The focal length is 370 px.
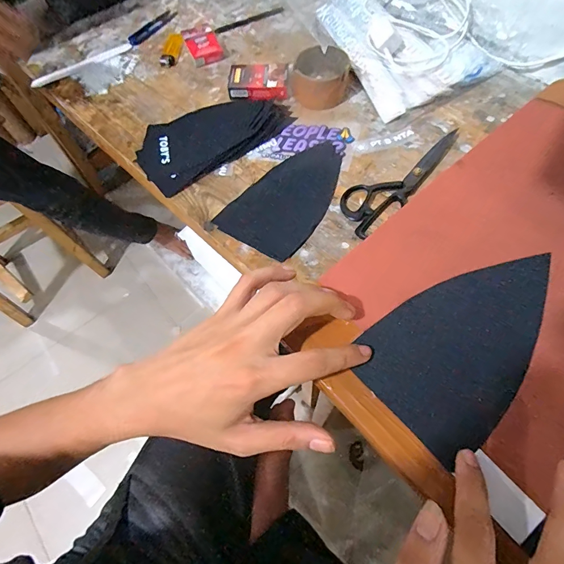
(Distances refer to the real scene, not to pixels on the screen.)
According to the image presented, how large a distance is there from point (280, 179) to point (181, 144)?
16.1 centimetres

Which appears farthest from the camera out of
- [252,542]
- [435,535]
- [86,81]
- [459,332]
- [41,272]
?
[41,272]

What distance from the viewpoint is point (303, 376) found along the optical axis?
24.2cm

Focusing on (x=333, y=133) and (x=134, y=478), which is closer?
(x=134, y=478)

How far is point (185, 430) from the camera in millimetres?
252

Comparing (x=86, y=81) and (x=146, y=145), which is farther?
(x=86, y=81)

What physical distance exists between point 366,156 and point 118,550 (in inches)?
23.52

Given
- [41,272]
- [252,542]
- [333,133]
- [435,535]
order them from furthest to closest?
[41,272] → [333,133] → [252,542] → [435,535]

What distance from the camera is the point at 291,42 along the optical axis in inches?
25.50

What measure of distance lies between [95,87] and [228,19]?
273 mm

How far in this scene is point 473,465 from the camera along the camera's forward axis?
0.23 meters

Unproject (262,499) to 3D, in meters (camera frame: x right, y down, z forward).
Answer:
(-0.026, 0.290, 0.499)

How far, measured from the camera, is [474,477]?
0.725 feet

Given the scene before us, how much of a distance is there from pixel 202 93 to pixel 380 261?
47.2 centimetres

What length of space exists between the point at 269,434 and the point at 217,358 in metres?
0.06

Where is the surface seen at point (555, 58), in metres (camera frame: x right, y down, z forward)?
(0.398, -0.325, 0.545)

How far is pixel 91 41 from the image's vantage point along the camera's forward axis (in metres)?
0.67

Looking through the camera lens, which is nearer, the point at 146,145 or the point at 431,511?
the point at 431,511

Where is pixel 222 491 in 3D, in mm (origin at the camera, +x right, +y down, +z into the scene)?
(-80, 279, 499)

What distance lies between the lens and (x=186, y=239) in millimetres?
1232

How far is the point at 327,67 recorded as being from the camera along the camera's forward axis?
594 mm

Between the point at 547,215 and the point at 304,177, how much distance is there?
0.30 meters

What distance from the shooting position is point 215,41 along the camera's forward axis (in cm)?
63.9
